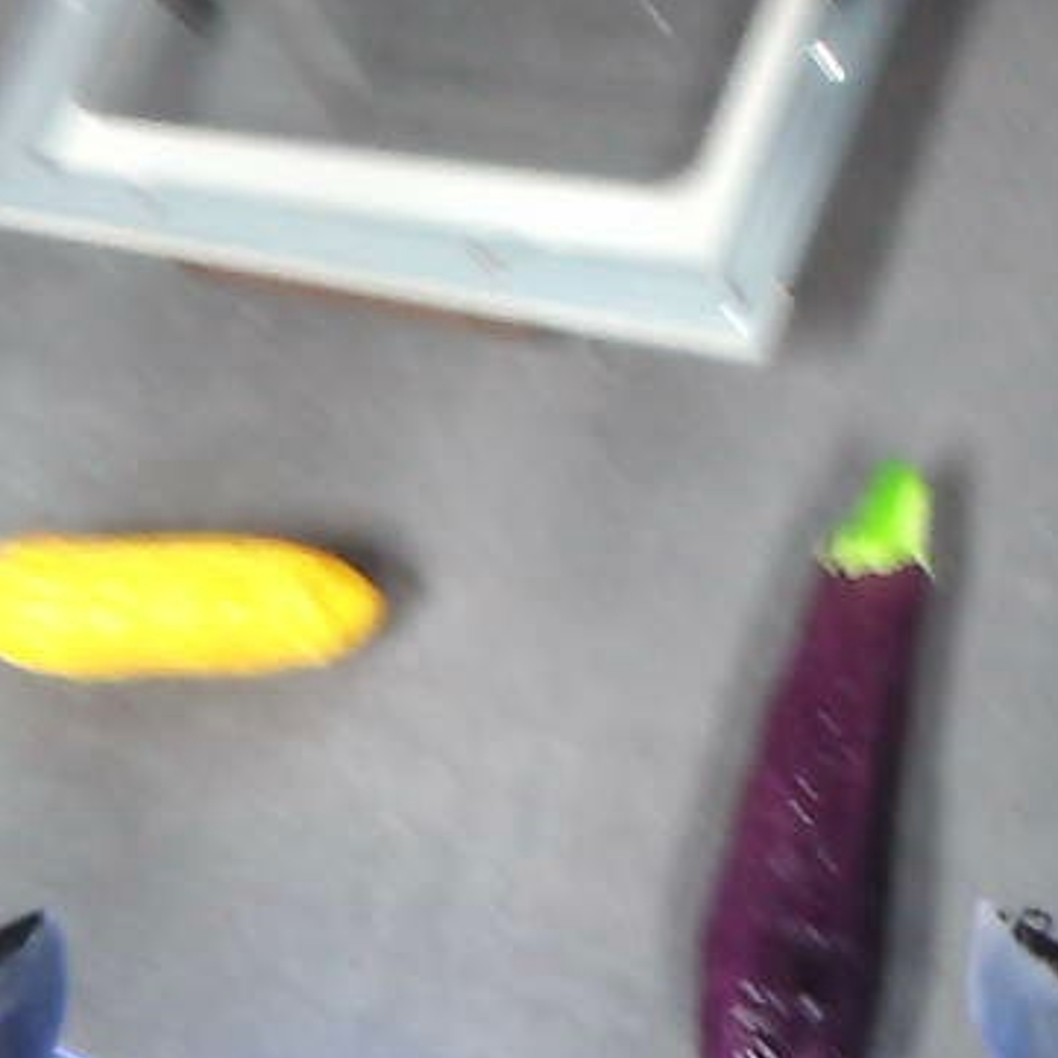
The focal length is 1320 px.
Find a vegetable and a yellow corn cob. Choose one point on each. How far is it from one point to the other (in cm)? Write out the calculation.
Vegetable: pixel (795, 921), depth ≈ 31.6 cm
Yellow corn cob: pixel (60, 605), depth ≈ 39.5 cm
Gap across the image ≈ 22.0 cm
Depth gap = 39.5 - 31.6 = 7.9 cm
Total distance = √(gap across the image² + depth gap²) = √(22.0² + 7.9²) = 23.4 cm
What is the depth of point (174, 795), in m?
0.42
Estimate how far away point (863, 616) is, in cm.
33.0
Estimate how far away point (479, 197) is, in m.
0.38
